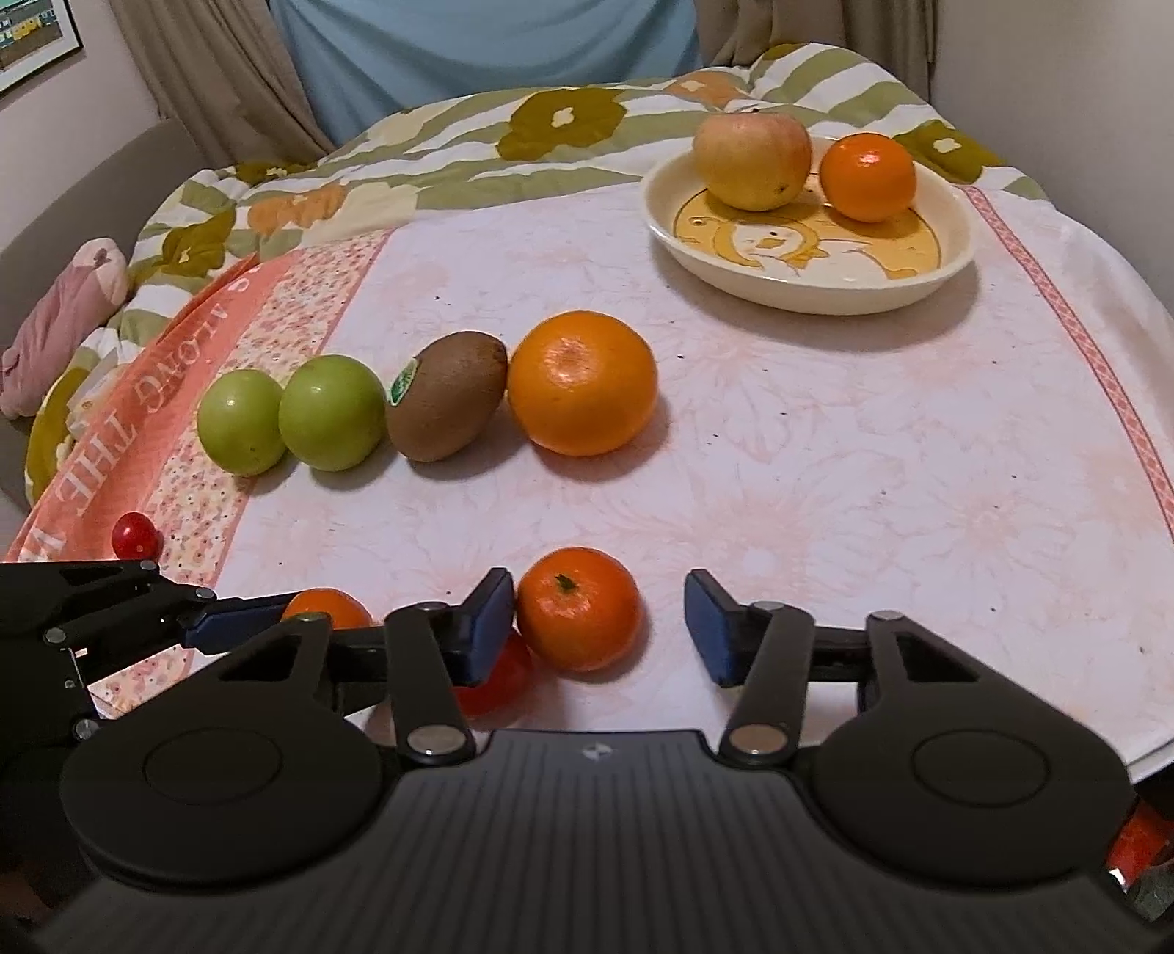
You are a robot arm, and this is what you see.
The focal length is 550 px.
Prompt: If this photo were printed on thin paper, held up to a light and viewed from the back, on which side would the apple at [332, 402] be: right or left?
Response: right

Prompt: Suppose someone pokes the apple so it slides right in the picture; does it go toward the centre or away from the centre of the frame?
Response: toward the centre

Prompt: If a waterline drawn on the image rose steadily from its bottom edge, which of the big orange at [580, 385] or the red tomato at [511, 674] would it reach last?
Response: the big orange

